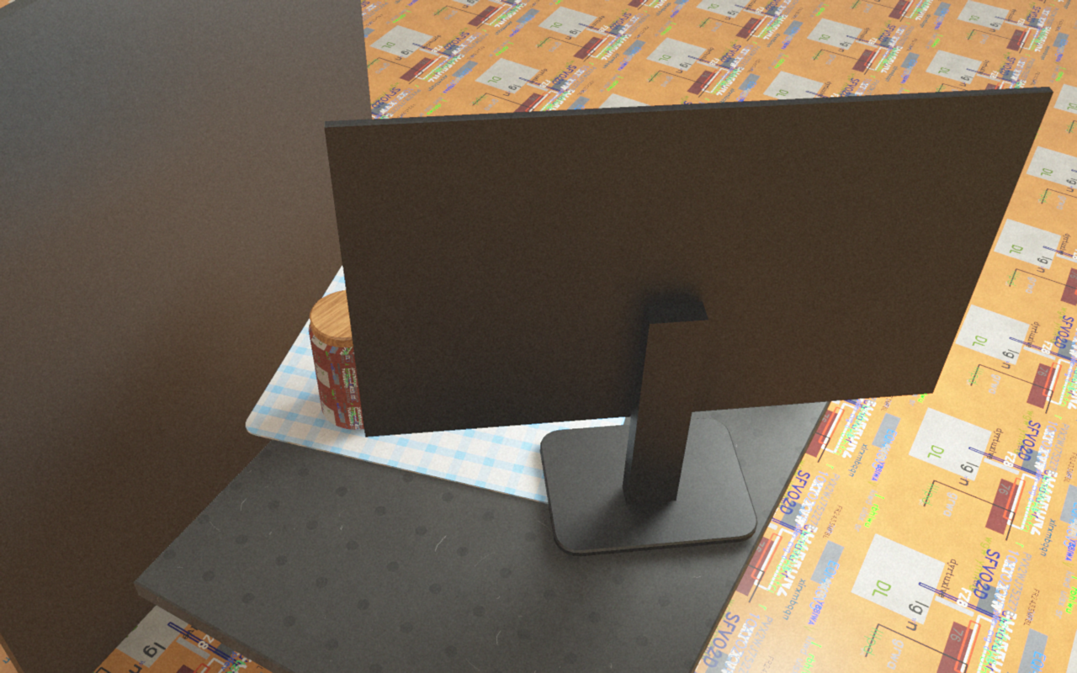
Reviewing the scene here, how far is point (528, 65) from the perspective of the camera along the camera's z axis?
304.7 cm

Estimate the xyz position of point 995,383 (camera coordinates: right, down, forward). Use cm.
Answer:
(91.5, 9.3, 222.2)

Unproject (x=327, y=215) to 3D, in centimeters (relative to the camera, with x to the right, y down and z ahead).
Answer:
(-35.1, -20.1, 184.8)

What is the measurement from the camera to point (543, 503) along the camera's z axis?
1.211 meters

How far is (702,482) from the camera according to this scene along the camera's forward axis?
1.221m

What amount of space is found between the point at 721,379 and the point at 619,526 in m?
0.196

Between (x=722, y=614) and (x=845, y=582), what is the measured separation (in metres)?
0.826

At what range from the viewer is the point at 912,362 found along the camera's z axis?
1.130m

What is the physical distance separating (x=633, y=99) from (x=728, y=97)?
253 millimetres

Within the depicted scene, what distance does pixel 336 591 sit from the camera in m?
1.126

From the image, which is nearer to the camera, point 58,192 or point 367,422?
point 367,422

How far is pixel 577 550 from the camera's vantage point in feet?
3.785

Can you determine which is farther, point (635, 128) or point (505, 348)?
point (505, 348)

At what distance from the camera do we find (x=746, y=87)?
9.819ft

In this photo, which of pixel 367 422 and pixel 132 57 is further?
pixel 132 57

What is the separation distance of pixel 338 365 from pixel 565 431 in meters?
0.268

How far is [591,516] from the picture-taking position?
1.184 m
